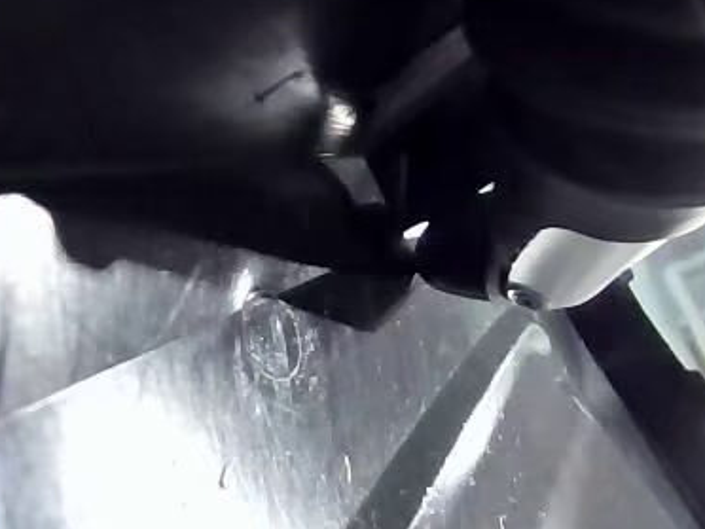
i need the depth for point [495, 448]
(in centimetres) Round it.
14 centimetres

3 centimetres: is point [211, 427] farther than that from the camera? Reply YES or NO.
YES

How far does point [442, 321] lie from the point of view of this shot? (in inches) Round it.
6 inches

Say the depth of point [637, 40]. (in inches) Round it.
3 inches

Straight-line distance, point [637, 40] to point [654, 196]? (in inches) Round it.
1 inch

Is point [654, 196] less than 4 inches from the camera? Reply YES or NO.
YES

